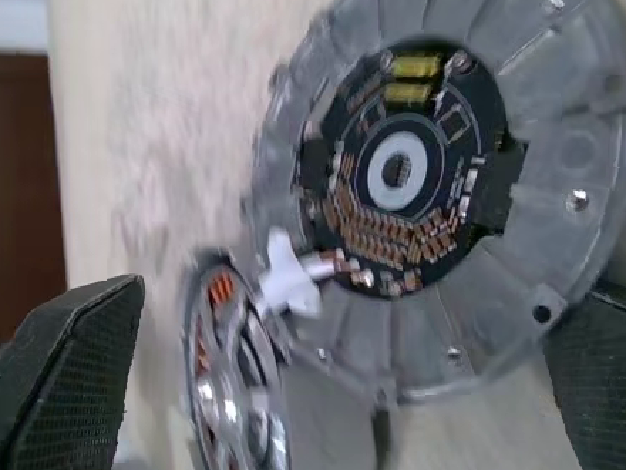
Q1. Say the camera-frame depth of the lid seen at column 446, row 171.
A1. 10.4 cm

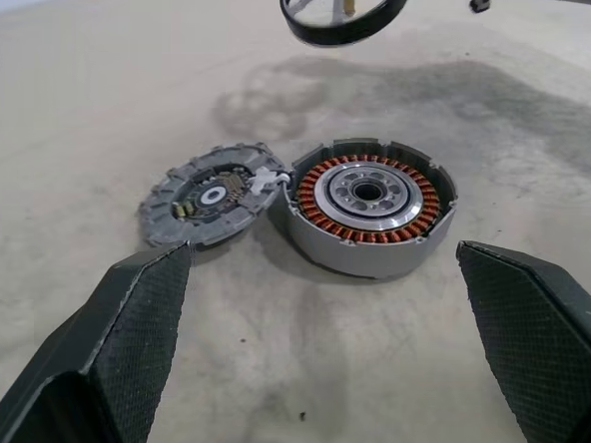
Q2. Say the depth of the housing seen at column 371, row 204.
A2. 20.2 cm

